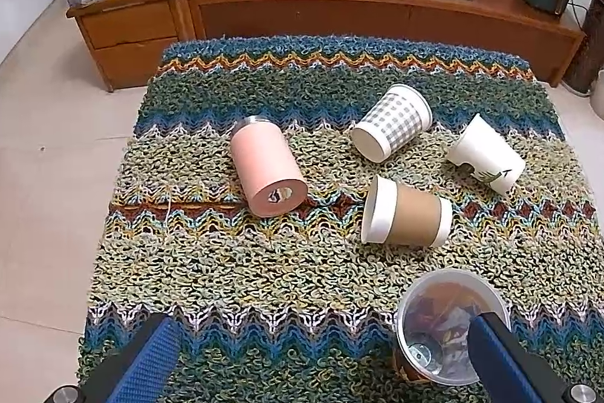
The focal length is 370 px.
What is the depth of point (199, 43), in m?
0.576
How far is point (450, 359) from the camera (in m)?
0.322
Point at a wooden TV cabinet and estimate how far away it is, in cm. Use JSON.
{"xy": [379, 0], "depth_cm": 124.4}
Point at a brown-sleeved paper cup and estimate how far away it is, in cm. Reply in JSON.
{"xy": [407, 212], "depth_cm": 35.5}
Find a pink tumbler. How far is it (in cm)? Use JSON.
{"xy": [264, 165], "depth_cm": 37.5}
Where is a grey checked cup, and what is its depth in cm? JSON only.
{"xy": [391, 121], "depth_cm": 41.6}
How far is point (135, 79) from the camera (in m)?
1.408
